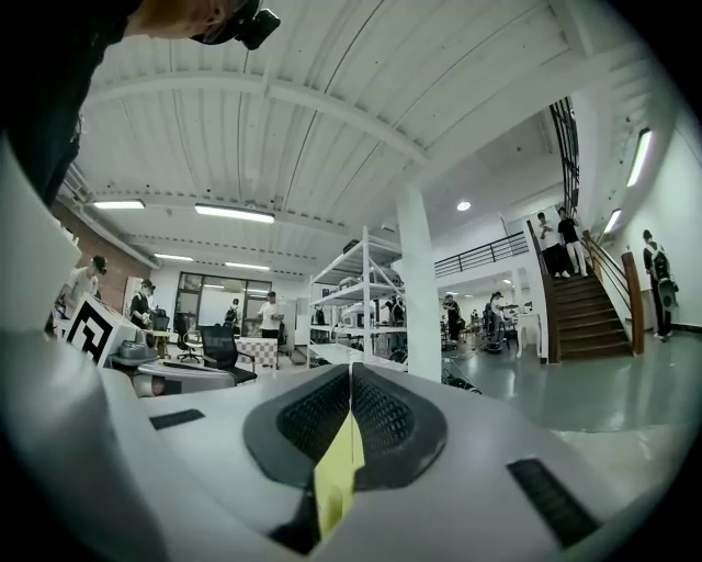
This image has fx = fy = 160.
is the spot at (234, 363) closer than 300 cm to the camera Yes
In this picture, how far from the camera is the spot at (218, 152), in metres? 1.293 m
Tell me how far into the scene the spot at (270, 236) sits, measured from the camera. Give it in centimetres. 334.3 cm
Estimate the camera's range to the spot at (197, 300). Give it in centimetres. 434.3 cm
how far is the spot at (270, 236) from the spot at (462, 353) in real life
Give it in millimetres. 4892 mm
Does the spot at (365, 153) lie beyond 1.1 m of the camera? Yes
